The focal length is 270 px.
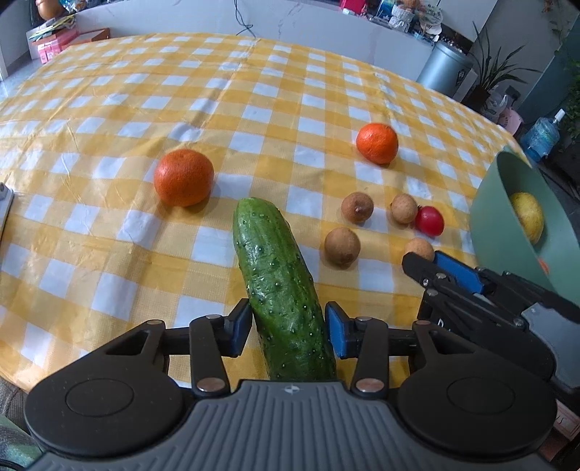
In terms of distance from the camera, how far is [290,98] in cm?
30.0

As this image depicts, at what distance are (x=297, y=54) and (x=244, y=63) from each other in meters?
0.110

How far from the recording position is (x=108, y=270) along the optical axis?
0.524 feet

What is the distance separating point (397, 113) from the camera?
0.342 meters

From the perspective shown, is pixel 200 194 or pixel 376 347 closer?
pixel 376 347

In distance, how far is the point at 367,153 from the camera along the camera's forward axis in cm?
25.9

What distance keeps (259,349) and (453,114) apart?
0.519 m

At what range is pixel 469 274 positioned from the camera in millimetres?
172

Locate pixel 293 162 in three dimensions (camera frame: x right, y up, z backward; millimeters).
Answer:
(2, 74, -244)

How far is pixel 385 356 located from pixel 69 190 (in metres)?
0.268

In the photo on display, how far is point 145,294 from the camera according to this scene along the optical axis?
0.160m

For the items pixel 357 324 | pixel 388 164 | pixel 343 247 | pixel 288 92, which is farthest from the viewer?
pixel 288 92

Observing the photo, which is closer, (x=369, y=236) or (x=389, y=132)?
(x=369, y=236)

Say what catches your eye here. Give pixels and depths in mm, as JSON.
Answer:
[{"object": "bumpy green cucumber", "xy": [281, 290], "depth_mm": 131}]

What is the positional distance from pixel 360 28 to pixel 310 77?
133.2cm

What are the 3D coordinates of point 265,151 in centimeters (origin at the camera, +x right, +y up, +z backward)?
(-2.4, 8.4, -24.3)

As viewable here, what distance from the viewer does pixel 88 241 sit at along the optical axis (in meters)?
0.166

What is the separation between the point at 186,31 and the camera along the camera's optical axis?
1.165 m
